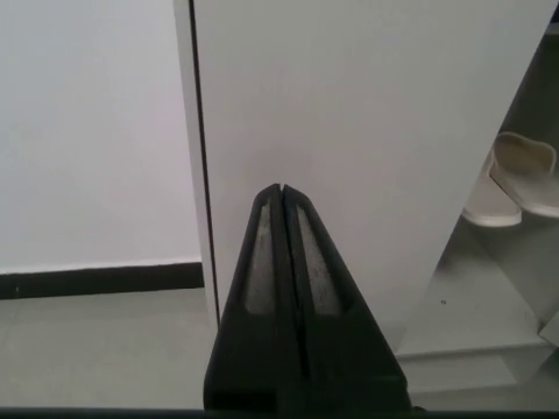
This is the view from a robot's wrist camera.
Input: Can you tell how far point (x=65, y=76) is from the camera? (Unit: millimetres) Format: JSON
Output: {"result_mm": 473}
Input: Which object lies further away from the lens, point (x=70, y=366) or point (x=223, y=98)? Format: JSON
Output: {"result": "point (x=70, y=366)"}
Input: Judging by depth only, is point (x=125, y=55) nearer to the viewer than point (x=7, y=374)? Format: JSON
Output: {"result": true}
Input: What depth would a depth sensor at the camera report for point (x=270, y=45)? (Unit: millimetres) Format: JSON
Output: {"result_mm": 227}
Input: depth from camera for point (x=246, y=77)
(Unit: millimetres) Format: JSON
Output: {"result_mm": 235}
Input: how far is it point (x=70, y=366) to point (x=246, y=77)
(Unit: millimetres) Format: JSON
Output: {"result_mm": 605}
